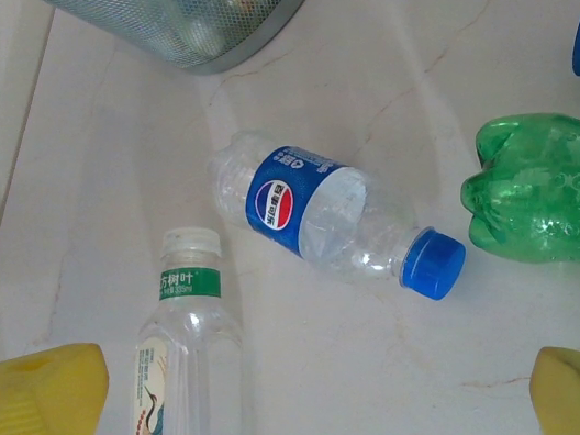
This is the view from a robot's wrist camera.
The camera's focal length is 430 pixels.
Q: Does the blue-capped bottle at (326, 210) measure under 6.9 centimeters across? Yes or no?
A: yes
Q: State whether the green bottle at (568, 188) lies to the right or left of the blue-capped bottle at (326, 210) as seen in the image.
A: right
